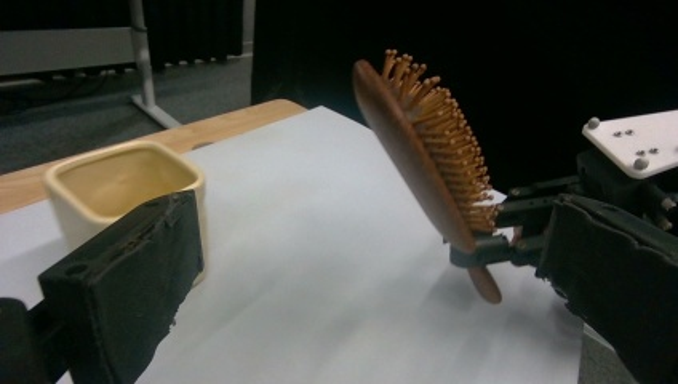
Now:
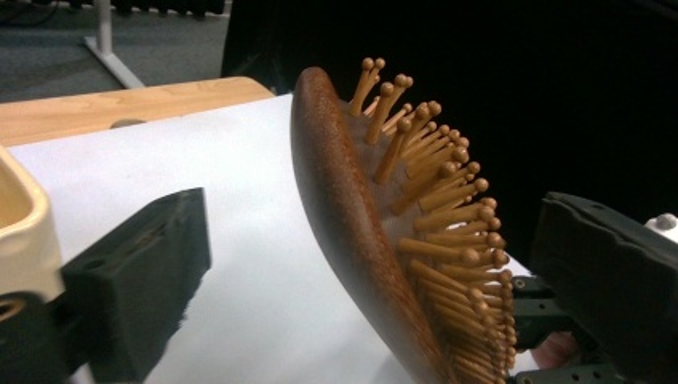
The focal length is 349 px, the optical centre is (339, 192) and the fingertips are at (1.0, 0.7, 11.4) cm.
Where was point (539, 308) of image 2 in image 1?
[529, 204]
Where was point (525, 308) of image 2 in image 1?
[518, 206]
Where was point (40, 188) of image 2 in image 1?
[196, 166]
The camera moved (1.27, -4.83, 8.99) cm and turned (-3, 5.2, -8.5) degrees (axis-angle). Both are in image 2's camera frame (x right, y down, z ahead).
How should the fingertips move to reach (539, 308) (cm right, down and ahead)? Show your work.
Match in image 1: (529, 204)
Lens distortion: small
With the camera's turn undone = (529, 204) rotated by (3, -5.2, 8.5) degrees = (487, 210)
Disparity in y = 210 - 308 = -98 px
Pixels from centre = 210 - 192 = 18 px
Depth = (focal length * move down - pixels from centre * move ahead) / disparity = (349 * (-4.83) - 18 * 8.99) / (-98) = (-1685.67 - 161.82) / (-98) = -1847.49 / (-98) = 18.9 cm
Right of the camera ~ 11.0 cm
Down from the camera ~ 6.3 cm
From the fingertips = (right, down, depth) - fingertips = (11.0, 6.3, 18.9) - (1.0, 0.7, 11.4) = (10.0, 5.6, 7.5) cm
Between the fingers? no
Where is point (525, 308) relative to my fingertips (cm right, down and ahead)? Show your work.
Match in image 1: (518, 206)
Lens distortion: small
With the camera's turn undone = (518, 206) rotated by (3, -5.2, 8.5) degrees = (477, 210)
Disparity in y = 210 - 308 = -98 px
Pixels from centre = 210 - 192 = 18 px
Depth = (focal length * move down - pixels from centre * move ahead) / disparity = (349 * (-4.83) - 18 * 8.99) / (-98) = (-1685.67 - 161.82) / (-98) = -1847.49 / (-98) = 18.9 cm
Right of the camera = (x - centre x) * depth / focal length = (525 - 339) * 18.9 / 349 = 10.1 cm
Down from the camera = (y - centre y) * depth / focal length = (308 - 192) * 18.9 / 349 = 6.3 cm
From the fingertips = (right, down, depth) - fingertips = (10.1, 6.3, 18.9) - (1.0, 0.7, 11.4) = (9.1, 5.6, 7.5) cm
Between the fingers? no
